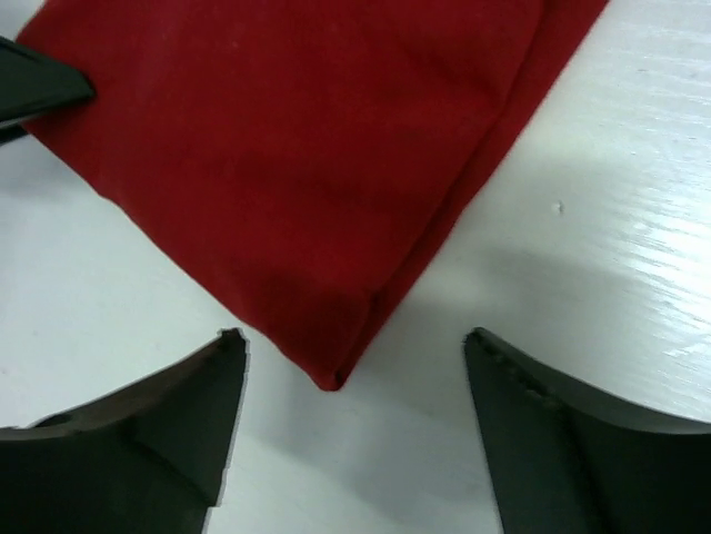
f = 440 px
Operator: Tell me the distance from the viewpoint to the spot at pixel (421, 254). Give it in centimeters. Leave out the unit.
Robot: 15.6
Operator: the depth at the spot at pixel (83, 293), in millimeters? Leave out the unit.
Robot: 241
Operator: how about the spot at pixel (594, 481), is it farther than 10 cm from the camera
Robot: No
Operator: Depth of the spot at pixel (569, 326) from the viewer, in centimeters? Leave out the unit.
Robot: 14.0
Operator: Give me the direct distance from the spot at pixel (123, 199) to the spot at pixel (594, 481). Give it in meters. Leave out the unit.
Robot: 0.220
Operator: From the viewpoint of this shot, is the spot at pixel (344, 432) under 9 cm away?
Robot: No
